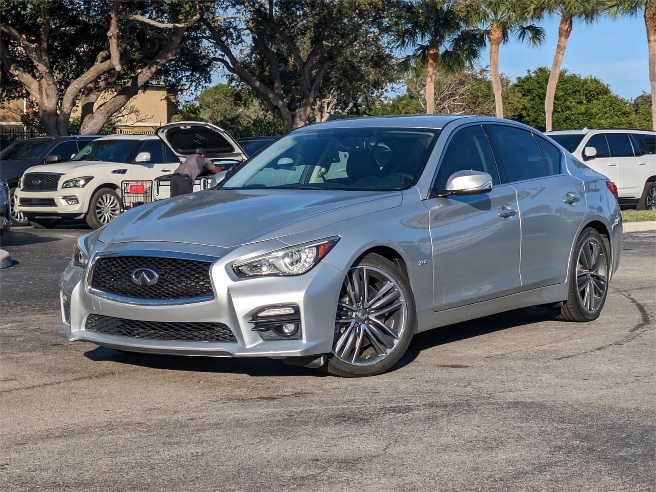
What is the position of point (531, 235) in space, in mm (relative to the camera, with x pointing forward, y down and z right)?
(7406, -81, 1525)

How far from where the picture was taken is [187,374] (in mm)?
6309

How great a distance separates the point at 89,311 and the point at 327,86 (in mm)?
37509

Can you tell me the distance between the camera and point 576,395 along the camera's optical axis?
18.7 feet

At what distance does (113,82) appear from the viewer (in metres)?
33.3

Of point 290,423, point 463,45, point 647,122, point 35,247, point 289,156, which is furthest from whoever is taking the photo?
point 647,122

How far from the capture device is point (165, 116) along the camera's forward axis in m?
65.4

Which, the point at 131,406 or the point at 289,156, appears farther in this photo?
the point at 289,156

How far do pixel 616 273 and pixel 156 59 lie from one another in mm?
23034

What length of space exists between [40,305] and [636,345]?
5.34 metres

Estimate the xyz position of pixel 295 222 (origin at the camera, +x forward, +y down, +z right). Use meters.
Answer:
(5.89, -0.14, -0.19)

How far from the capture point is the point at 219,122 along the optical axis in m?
42.0

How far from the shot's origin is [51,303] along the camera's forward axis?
30.8 feet

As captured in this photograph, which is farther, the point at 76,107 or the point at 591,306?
the point at 76,107

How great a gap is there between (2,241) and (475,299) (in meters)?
10.7

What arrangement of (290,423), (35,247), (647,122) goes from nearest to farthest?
(290,423) → (35,247) → (647,122)

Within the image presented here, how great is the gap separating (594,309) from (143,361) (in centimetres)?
377

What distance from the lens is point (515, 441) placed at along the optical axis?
15.6ft

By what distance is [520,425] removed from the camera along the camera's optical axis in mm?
5039

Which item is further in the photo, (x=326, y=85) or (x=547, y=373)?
(x=326, y=85)

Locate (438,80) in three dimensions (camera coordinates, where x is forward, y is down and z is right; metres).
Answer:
(68.50, -11.46, 7.68)

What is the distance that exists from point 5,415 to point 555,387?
315 centimetres

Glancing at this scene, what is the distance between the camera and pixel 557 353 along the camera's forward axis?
695cm
